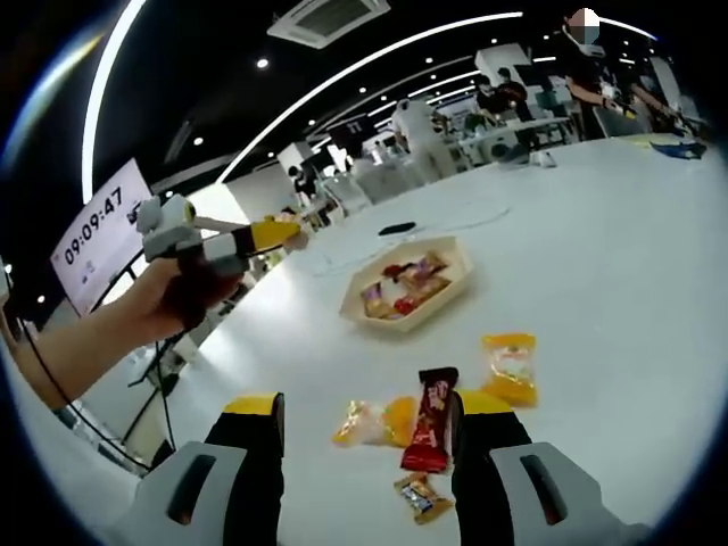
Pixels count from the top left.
Query: Depth comparison between the point at column 528, row 400 and the point at column 304, row 352: which is farther?
Result: point at column 304, row 352
Query: Say the depth of the point at column 226, row 332. Measure in centimetres. Number only.
Result: 64.2
Query: Of the point at column 395, row 445 and the point at column 394, row 168, which one is farther from the camera?
Result: point at column 394, row 168
Query: distance from camera to the point at column 572, row 289? Measure in centimetres. Number only.
Result: 19.3
